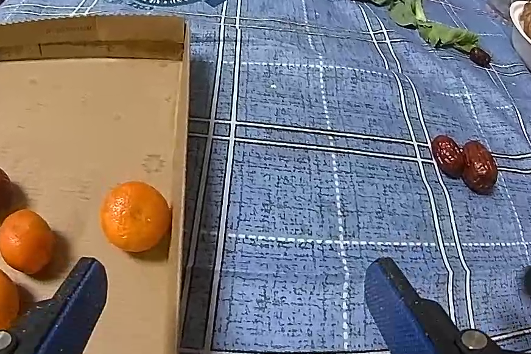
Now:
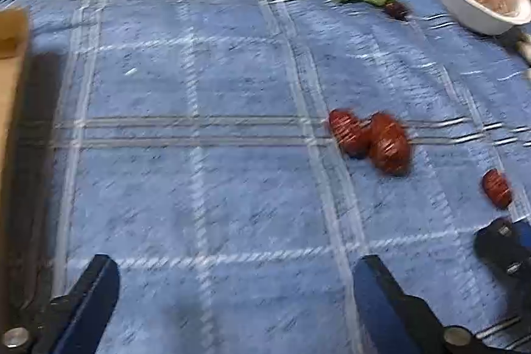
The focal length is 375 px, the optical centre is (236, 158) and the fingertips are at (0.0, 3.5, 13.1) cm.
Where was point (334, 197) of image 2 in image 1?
[436, 205]
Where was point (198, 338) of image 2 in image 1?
[337, 303]
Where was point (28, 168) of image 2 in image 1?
[190, 153]
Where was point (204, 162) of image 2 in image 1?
[338, 166]
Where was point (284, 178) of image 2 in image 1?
[400, 186]
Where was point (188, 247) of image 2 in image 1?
[329, 231]
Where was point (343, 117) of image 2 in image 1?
[444, 143]
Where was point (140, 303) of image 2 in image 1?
[291, 272]
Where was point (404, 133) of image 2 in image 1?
[490, 159]
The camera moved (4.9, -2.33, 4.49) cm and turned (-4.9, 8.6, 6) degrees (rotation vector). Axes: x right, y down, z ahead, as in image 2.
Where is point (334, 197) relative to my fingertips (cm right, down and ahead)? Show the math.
Same point in image 1: (436, 205)
Lens distortion: large, but it has little effect on this depth
With the camera's turn undone = (436, 205) rotated by (4.9, -8.6, -6) degrees = (370, 154)
Disparity in y = 154 − 197 = -43 px
Pixels from centre = 154 − 158 = -4 px
Depth = (focal length × move down − pixels from centre × move ahead) / disparity = (375 × (-2.33) − (-4) × 4.49) / (-43) = (-873.75 − (-17.96)) / (-43) = -855.79 / (-43) = 19.9 cm
Right of the camera = (x − centre x) × depth / focal length = (334 − 236) × 19.9 / 375 = 5.2 cm
Down from the camera = (y − centre y) × depth / focal length = (197 − 158) × 19.9 / 375 = 2.1 cm
From the fingertips = (right, down, depth) − fingertips = (5.2, 2.1, 19.9) − (0.0, 3.5, 13.1) = (5.2, -1.4, 6.8) cm
Would closing now pinch that exact spot? no
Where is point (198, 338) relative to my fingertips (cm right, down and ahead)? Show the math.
Same point in image 1: (337, 303)
Lens distortion: too large to triangulate
Estimated depth ≈ 15.3 cm
Right of the camera ≈ -1.7 cm
Down from the camera ≈ 8.0 cm
From the fingertips = (right, down, depth) − fingertips = (-1.7, 8.0, 15.3) − (0.0, 3.5, 13.1) = (-1.7, 4.5, 2.2) cm
Would closing now pinch that exact spot? no
